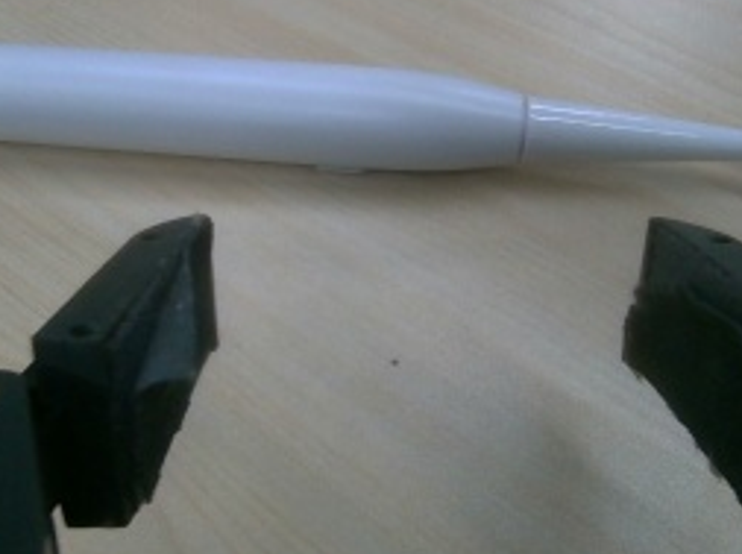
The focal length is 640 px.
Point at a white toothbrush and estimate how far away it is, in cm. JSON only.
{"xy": [332, 115], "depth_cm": 14.9}
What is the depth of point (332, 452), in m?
0.13
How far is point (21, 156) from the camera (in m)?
0.17
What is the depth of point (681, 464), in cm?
12.3
